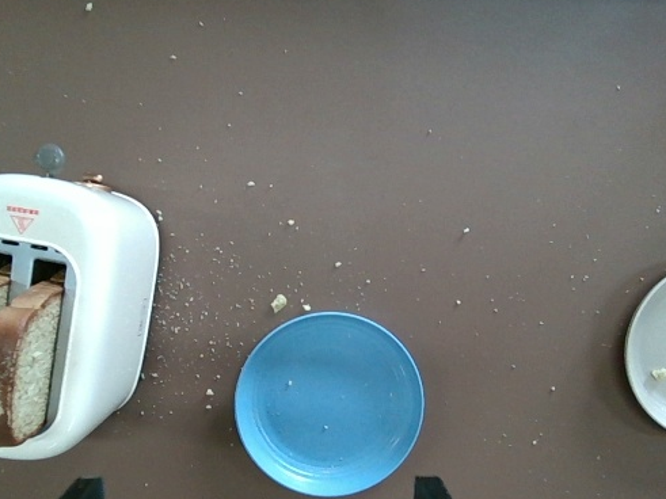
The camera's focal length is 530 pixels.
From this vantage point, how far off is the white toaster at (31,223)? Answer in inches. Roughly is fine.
about 15 inches

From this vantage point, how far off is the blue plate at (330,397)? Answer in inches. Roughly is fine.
about 22 inches

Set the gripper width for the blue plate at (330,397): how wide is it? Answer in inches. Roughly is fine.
about 8 inches

